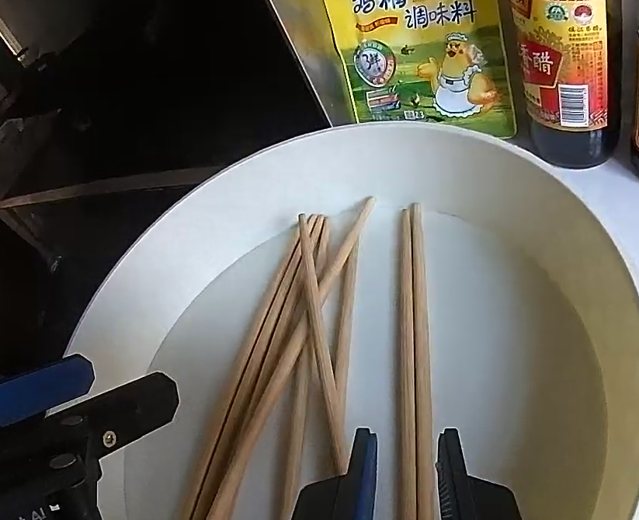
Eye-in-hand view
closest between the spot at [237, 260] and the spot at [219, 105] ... The spot at [237, 260]
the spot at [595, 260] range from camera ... 168 mm
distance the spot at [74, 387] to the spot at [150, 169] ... 353 mm
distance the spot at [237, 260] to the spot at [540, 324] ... 195 mm
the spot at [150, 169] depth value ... 499 mm
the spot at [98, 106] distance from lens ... 439 mm
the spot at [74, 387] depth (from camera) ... 191 mm
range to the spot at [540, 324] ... 203 mm
